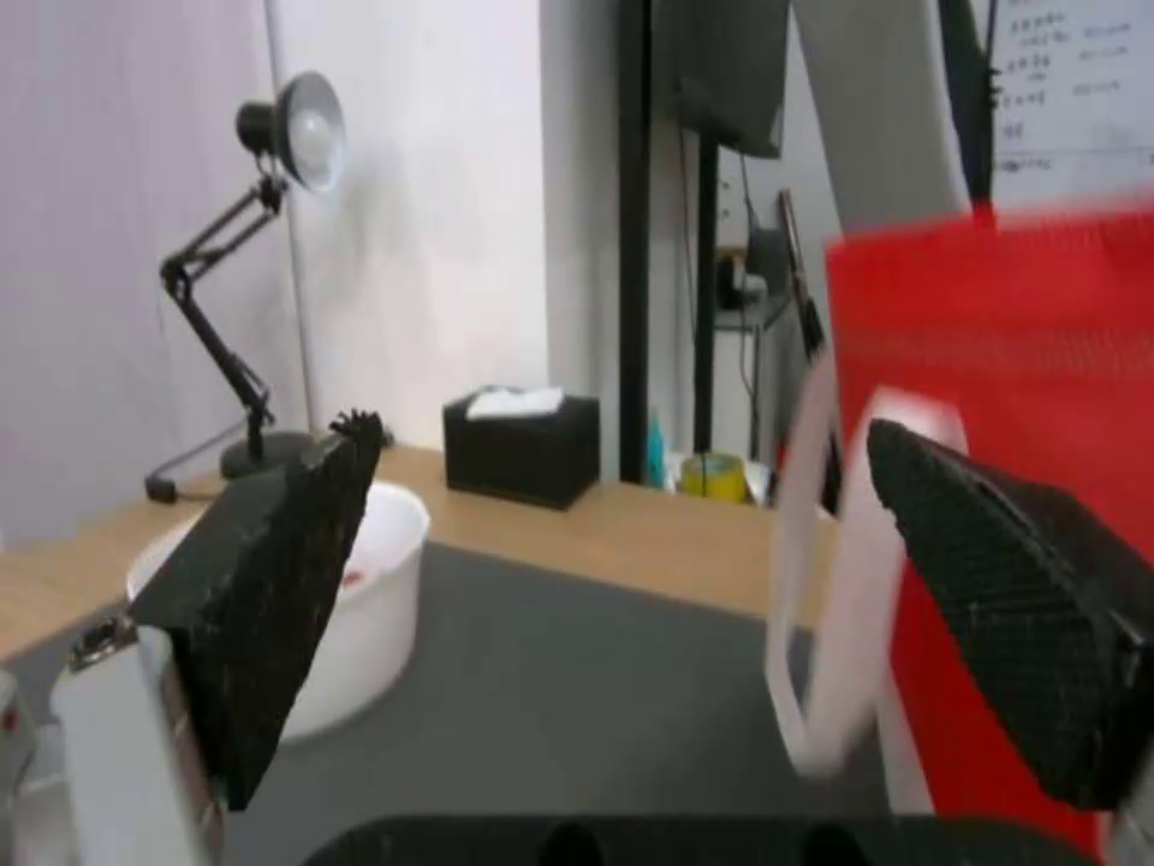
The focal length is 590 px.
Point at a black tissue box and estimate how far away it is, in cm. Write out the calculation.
Position in the image: (539, 461)
Opposite edges: (444, 451), (598, 453)
Size in pixels = sqrt((598 - 444)**2 + (453 - 451)**2) = 154 px
Physical size ~ 22.6 cm
Distance = focal length * physical size / size in pixels = 590 * 22.6 / 154 = 86.6 cm
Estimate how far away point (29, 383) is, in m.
1.089
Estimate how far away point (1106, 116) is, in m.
2.091
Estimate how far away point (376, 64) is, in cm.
95.5
